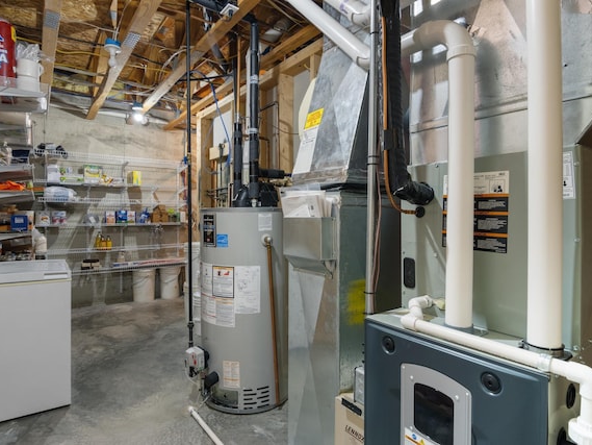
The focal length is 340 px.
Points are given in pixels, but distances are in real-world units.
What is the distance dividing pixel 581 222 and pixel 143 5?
2528mm

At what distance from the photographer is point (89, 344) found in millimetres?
3178

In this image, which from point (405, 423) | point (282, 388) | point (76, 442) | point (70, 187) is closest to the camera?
point (405, 423)

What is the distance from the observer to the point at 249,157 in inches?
91.6

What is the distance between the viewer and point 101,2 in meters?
2.69

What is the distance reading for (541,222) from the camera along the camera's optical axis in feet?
2.37

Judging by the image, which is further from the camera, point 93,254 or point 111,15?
point 93,254

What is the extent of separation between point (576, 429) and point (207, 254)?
1914 mm

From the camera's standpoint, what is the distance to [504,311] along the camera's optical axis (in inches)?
35.4

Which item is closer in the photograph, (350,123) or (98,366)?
(350,123)

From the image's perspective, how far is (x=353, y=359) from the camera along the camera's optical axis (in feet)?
4.59

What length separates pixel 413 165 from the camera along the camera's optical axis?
3.75ft

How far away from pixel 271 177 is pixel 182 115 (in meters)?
2.53

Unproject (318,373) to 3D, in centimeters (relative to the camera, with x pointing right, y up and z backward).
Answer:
(10, -64, -146)

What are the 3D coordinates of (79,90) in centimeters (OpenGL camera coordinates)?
(-277, 169, -428)

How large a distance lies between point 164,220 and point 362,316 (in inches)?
163

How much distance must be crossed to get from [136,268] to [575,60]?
15.7 ft

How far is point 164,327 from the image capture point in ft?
12.0

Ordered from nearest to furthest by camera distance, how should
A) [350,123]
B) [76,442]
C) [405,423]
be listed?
[405,423], [350,123], [76,442]

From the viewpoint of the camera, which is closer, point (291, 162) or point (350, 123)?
point (350, 123)

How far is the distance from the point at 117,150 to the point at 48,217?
1.27m

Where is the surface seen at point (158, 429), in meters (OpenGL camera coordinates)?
(-0.79, -1.20, -1.95)

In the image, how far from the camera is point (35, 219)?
13.2ft
